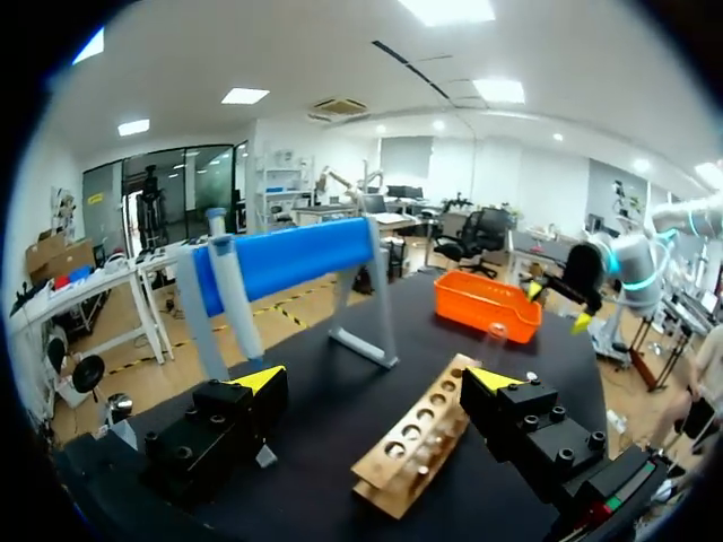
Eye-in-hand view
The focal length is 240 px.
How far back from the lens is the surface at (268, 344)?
approximately 162.4 centimeters
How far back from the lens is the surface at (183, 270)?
approximately 16.7 centimeters
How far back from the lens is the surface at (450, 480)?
approximately 22.0 centimeters
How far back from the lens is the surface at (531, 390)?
approximately 6.5 centimeters
